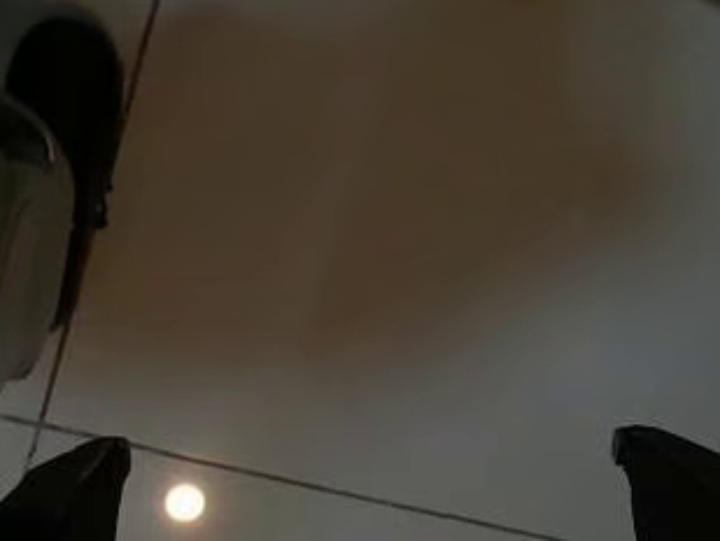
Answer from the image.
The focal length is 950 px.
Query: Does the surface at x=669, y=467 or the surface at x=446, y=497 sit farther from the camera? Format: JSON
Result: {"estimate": "surface at x=446, y=497"}
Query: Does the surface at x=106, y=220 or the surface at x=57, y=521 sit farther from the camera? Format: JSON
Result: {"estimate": "surface at x=106, y=220"}
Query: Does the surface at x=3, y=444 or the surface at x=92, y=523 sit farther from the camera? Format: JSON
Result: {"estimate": "surface at x=3, y=444"}
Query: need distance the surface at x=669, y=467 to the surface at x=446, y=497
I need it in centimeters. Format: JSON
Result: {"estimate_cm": 64.3}
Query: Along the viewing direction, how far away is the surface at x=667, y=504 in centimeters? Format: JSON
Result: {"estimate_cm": 10.1}
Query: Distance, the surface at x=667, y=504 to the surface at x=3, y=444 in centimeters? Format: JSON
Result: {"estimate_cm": 60.2}
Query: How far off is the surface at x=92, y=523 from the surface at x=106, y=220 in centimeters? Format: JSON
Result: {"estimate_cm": 52.7}
